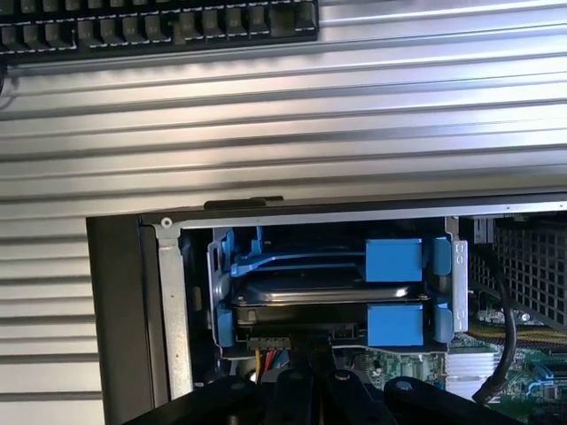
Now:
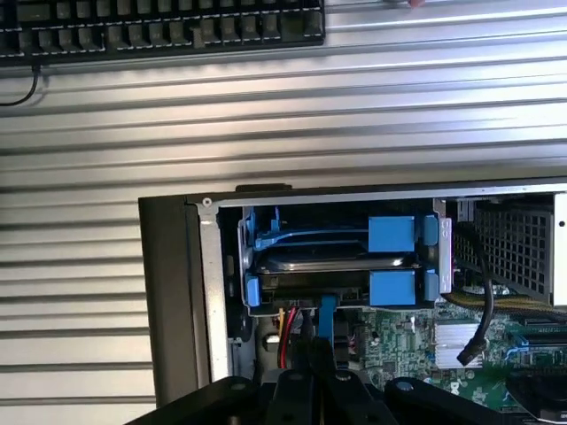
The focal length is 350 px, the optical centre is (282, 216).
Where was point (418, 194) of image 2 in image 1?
[427, 212]
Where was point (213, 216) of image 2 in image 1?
[174, 240]
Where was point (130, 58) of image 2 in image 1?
[105, 57]
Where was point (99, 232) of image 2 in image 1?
[73, 248]
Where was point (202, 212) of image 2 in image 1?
[161, 236]
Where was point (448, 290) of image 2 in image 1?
[465, 329]
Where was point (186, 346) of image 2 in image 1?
[143, 398]
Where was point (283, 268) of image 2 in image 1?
[263, 299]
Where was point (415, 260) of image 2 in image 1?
[422, 290]
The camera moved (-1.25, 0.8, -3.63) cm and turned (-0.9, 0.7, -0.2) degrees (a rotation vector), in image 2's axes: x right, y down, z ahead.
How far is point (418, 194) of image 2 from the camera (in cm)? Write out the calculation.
In image 1: (427, 212)
Lens distortion: small
With the camera's turn undone = (427, 212) rotated by (0.9, -0.7, 0.2) degrees = (422, 207)
Parallax in y = 207 - 194 = 13 px
Pixels from centre = 207 - 216 = -9 px
Depth = (focal length × move down - pixels from centre × move ahead) / parallax = (350 × 0.8 - (-9) × (-3.63)) / 13 = (280 - 32.67) / 13 = 247.33 / 13 = 19.0 cm
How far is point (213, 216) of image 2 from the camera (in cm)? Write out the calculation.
In image 1: (174, 240)
Lens distortion: small
With the camera's turn undone = (174, 240) rotated by (0.9, -0.7, 0.2) degrees = (169, 234)
Parallax in x = 169 - 213 = -44 px
Pixels from centre = 169 - 282 = -113 px
Depth = (focal length × move right - pixels from centre × move ahead) / parallax = (350 × (-1.25) - (-113) × (-3.63)) / (-44) = (-437.5 - 410.19) / (-44) = -847.69 / (-44) = 19.3 cm
